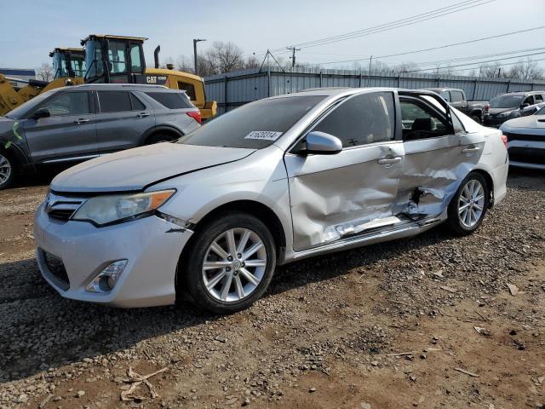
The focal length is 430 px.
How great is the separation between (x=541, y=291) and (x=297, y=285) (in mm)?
1984

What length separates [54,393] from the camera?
2.32m

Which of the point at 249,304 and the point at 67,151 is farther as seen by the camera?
the point at 67,151

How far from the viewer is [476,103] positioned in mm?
19047

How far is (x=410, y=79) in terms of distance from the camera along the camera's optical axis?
2662cm

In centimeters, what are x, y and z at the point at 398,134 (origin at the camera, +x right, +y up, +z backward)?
(118, 65, -402)

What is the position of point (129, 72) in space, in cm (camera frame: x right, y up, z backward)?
(-403, 372, -1209)

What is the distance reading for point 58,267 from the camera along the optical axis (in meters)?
2.94

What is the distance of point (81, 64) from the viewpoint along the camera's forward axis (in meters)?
14.9

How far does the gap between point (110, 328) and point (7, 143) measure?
588 cm

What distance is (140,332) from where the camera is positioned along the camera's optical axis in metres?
2.90

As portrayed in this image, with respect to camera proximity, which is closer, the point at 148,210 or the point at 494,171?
the point at 148,210

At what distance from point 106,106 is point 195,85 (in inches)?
244

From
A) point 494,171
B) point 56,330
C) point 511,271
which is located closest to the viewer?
point 56,330

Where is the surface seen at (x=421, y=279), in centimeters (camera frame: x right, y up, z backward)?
(130, -65, -375)

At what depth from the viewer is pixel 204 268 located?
2.88 metres

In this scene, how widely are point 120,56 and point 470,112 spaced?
14.2 m

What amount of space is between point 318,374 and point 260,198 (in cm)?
122

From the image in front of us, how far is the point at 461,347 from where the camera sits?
274 cm

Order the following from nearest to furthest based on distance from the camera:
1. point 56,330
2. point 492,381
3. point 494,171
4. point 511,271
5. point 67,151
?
point 492,381 < point 56,330 < point 511,271 < point 494,171 < point 67,151

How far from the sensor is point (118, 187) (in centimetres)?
276

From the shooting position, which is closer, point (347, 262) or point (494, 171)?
point (347, 262)

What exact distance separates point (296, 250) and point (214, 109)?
11.1 m
